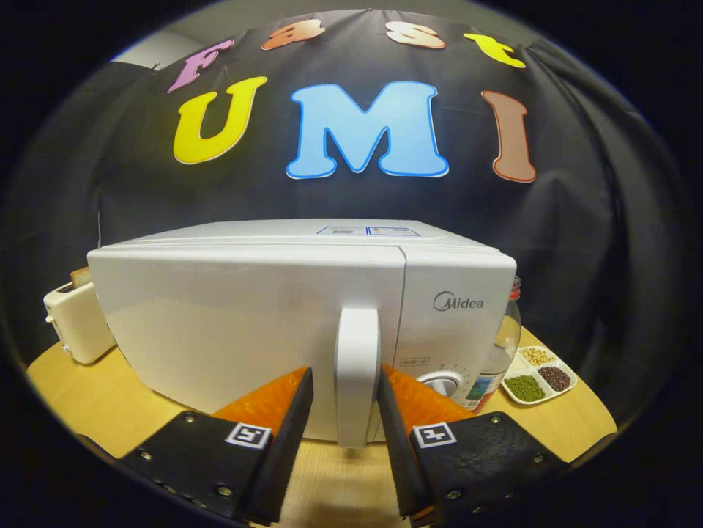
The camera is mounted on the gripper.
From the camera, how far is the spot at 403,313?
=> 12.5 centimeters
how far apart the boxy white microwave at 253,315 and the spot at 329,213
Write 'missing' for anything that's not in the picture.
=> 40.7 centimeters
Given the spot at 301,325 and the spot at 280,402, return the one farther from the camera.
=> the spot at 301,325
